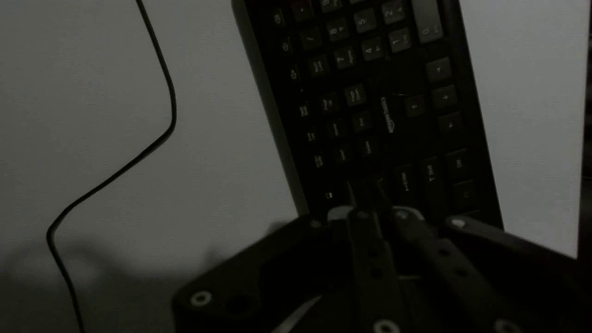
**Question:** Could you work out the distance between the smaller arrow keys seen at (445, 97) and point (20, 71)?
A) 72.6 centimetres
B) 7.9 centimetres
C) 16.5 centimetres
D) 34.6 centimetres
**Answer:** D

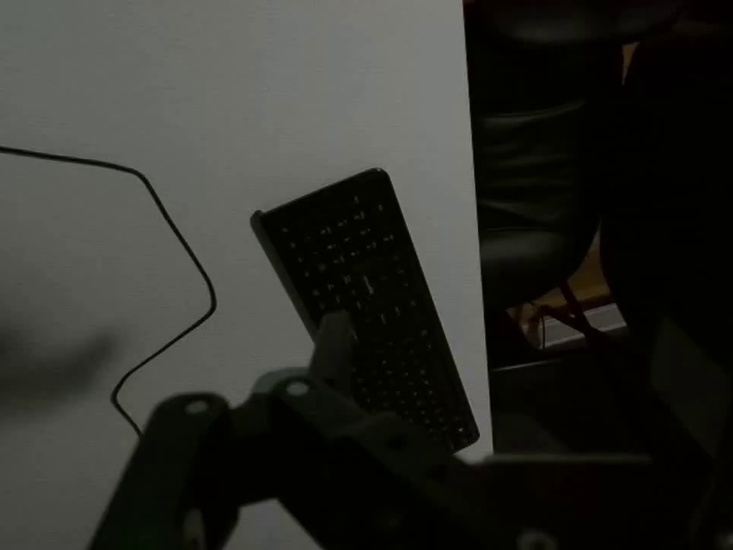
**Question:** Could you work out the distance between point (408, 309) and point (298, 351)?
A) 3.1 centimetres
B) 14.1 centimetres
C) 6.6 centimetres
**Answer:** B

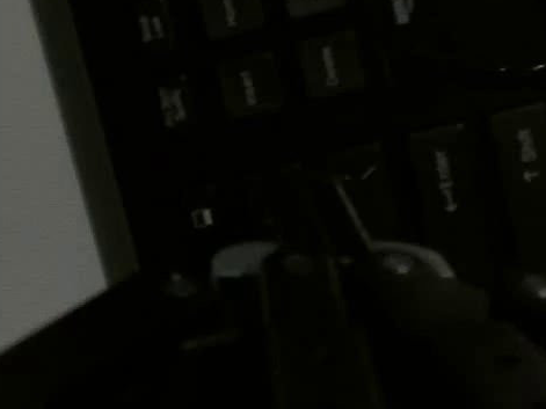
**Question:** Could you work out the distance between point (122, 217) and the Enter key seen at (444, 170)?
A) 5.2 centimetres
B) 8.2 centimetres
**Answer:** B

